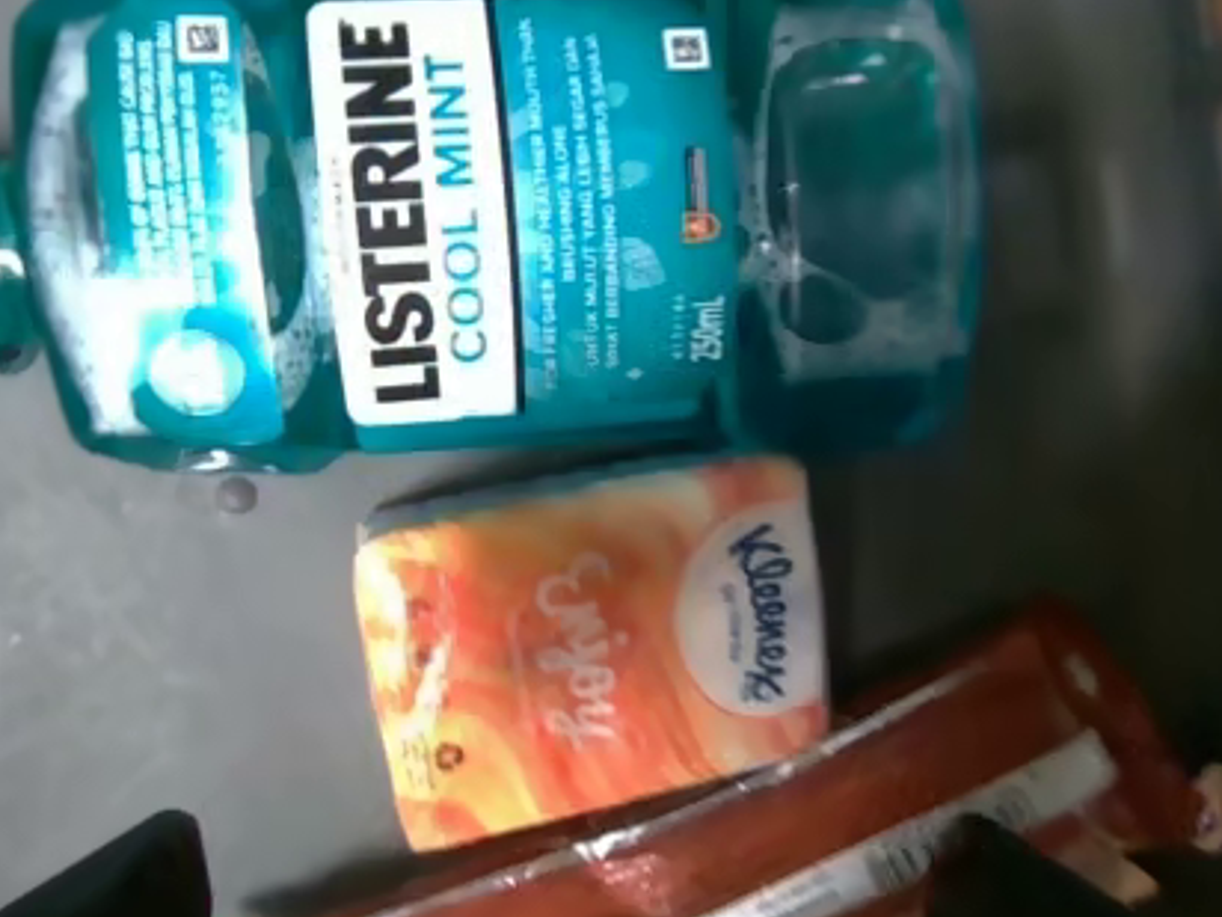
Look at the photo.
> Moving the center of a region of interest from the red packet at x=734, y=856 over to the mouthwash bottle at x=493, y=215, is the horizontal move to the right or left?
left
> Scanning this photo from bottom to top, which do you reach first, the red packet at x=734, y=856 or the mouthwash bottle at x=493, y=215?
the red packet
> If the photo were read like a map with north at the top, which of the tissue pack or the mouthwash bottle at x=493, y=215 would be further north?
the mouthwash bottle
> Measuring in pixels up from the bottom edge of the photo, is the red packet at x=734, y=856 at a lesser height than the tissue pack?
yes
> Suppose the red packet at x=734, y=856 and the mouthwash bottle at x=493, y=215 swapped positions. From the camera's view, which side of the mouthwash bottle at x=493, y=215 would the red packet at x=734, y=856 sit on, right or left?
left
